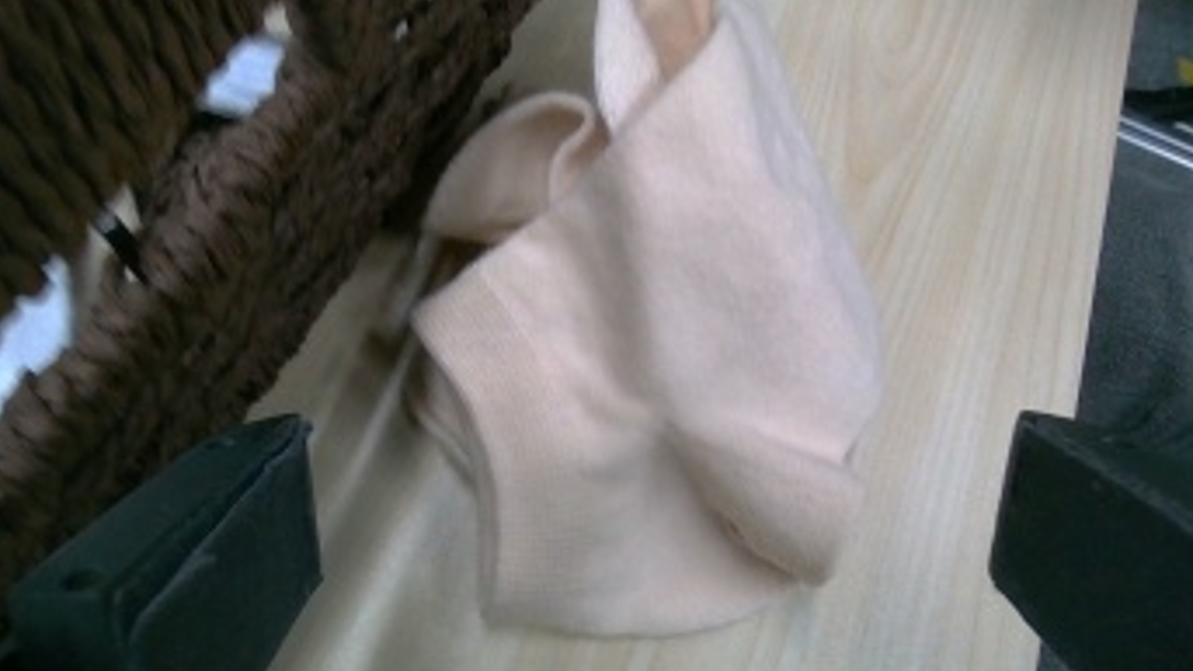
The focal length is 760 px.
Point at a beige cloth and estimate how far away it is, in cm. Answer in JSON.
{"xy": [652, 338], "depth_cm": 13.1}
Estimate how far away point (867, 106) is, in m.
0.212
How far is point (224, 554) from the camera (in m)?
0.070
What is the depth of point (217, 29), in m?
0.081
